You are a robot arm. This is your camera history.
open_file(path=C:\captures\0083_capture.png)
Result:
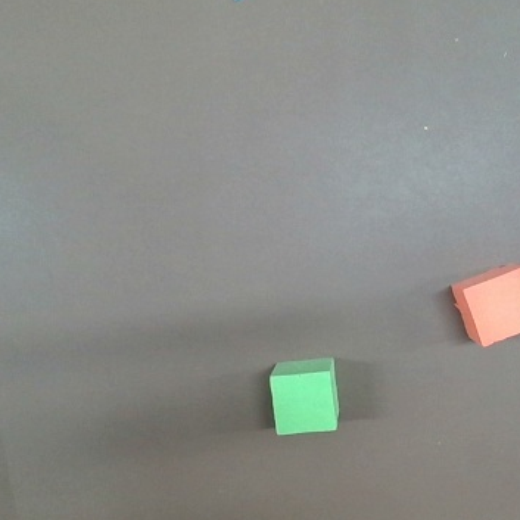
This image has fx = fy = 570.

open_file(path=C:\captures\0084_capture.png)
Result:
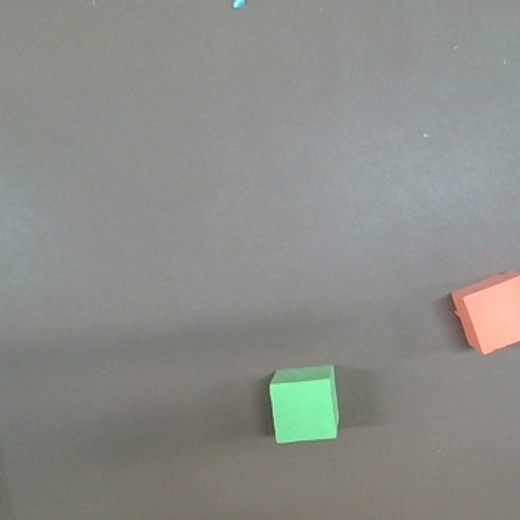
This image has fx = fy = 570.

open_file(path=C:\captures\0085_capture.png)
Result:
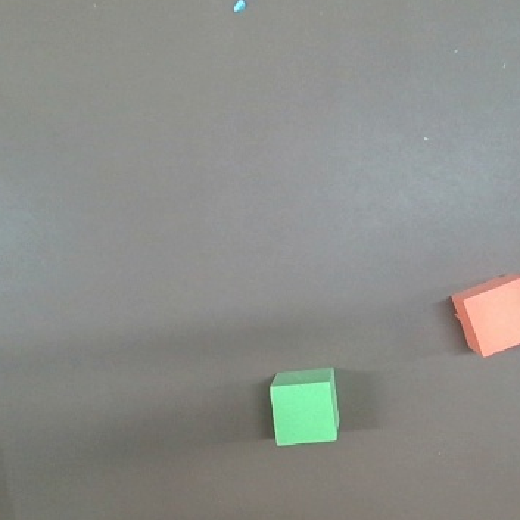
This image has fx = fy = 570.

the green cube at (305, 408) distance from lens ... 54.9 centimeters
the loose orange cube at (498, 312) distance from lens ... 53.0 centimeters
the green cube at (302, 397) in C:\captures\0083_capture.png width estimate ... 6.4 centimeters
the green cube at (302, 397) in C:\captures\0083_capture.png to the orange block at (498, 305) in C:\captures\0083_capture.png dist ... 20.4 centimeters
